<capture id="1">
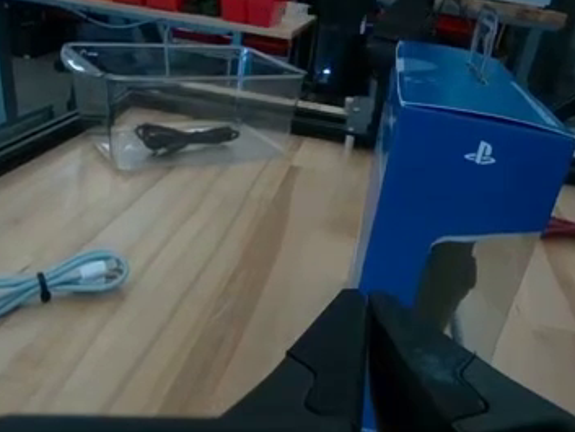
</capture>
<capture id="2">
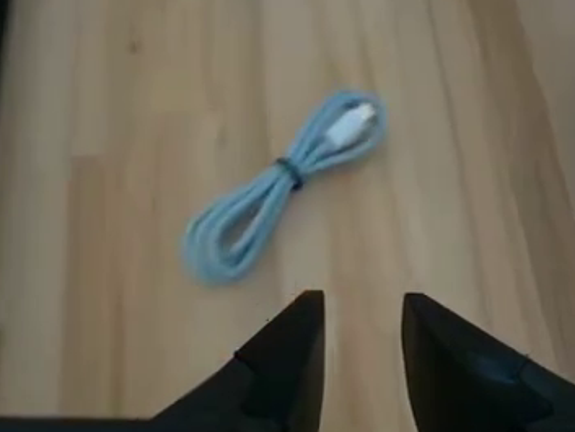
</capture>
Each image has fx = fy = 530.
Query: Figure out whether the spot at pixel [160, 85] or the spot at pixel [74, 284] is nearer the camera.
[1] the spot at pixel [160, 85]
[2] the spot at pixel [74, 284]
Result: 2
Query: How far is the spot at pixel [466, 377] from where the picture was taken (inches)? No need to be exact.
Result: 3 inches
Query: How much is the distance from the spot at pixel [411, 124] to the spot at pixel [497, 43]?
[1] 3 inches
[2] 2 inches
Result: 1
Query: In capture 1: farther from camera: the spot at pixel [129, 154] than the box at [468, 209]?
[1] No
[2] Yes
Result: 2
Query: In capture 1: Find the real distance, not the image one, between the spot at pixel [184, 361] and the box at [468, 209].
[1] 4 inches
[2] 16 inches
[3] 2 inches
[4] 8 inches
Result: 4
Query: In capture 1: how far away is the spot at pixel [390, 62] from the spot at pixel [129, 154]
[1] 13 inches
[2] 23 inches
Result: 1
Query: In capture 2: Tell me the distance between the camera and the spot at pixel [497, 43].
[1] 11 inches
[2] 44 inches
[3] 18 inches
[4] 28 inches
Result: 1
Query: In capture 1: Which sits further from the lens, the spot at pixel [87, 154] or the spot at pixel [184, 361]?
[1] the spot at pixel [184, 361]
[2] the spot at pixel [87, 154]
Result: 2
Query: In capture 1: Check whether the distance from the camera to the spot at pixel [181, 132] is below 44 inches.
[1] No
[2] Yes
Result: 2
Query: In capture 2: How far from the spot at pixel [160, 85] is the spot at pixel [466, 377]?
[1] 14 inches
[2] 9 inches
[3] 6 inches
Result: 2
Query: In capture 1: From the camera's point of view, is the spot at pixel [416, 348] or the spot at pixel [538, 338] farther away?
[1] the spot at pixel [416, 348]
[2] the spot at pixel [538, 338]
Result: 2
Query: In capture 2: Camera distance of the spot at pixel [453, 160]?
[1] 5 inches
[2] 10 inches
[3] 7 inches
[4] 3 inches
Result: 2
